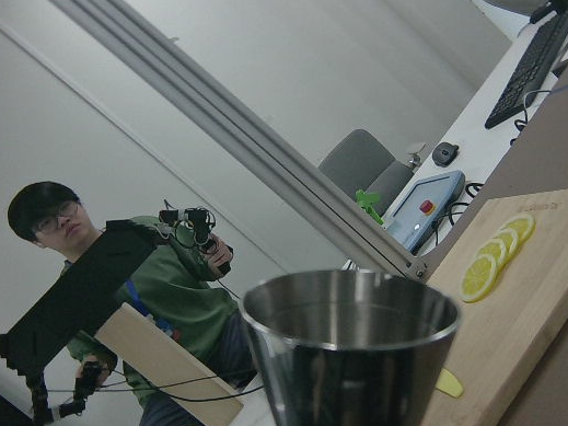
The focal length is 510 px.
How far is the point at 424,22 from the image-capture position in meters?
2.510

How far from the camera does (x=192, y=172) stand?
259.7cm

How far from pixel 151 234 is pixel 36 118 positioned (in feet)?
5.015

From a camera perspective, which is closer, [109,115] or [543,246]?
[543,246]

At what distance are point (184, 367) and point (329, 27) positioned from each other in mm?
2172

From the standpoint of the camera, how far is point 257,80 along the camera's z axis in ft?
8.888

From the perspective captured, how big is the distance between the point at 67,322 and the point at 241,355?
0.522 meters

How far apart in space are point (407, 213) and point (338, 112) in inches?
65.90

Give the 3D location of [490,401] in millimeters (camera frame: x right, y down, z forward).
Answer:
(172, 156, 419)

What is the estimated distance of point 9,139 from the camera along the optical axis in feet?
7.919

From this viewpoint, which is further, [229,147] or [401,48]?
[401,48]

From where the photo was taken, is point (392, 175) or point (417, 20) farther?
point (417, 20)

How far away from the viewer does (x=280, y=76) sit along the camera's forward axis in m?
2.741

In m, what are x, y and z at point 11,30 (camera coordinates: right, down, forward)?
(-1.306, -0.877, 2.462)

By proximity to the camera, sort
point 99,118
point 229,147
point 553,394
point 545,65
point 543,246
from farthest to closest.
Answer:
point 99,118, point 545,65, point 229,147, point 543,246, point 553,394

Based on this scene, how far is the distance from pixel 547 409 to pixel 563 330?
77 millimetres

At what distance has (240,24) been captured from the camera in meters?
2.713

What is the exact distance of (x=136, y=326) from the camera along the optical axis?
124.4 cm

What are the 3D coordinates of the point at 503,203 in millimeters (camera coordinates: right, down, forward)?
(282, -13, 643)

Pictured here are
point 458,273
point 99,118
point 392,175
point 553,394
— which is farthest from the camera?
point 99,118

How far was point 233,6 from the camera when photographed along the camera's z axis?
2.711 meters

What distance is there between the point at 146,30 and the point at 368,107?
2.305 m

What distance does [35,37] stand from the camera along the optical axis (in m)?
2.481
